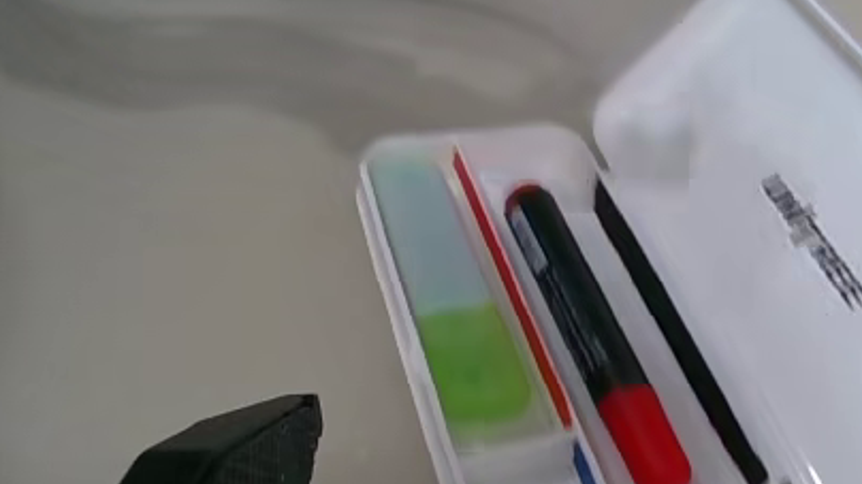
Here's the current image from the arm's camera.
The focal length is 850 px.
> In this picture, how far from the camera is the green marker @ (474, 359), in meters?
Approximately 0.250 m.
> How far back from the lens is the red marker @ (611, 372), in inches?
Close to 9.8 in.
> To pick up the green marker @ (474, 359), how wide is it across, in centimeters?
That'd be about 2.5 cm.
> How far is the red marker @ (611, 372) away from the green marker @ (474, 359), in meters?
About 0.040 m.
